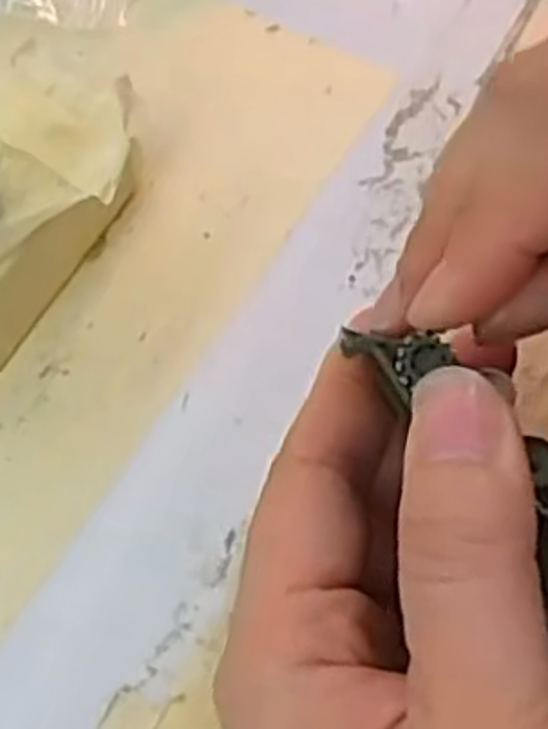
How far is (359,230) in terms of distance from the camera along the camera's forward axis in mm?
270

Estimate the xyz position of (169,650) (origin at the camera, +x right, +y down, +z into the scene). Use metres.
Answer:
(-0.023, 0.061, 0.231)

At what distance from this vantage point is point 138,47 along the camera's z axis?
11.33 inches

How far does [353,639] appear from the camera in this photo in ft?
0.595

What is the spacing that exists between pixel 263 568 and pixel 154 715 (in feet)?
0.190

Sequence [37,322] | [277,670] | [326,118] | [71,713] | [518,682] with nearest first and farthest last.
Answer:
[518,682], [277,670], [71,713], [37,322], [326,118]

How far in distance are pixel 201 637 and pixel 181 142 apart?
12.6cm

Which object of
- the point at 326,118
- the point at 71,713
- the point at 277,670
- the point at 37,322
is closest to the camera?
the point at 277,670

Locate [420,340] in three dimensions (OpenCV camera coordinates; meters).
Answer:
(0.024, -0.004, 0.176)

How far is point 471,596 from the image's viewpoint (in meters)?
0.156

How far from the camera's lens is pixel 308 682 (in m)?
0.173

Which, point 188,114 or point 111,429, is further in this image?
point 188,114

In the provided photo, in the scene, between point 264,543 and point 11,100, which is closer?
point 264,543

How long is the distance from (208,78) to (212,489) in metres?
0.114

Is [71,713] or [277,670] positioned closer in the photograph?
[277,670]

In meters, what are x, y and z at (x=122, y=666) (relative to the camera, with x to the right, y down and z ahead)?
(-0.033, 0.064, 0.229)

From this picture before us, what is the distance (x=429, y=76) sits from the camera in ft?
0.942

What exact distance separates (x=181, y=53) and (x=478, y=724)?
20.0 cm

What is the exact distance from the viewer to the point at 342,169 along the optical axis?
277 mm

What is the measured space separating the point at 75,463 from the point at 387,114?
0.405ft

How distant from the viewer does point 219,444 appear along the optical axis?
0.248 metres

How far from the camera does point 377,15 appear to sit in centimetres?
29.5

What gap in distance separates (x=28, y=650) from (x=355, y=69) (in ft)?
0.562
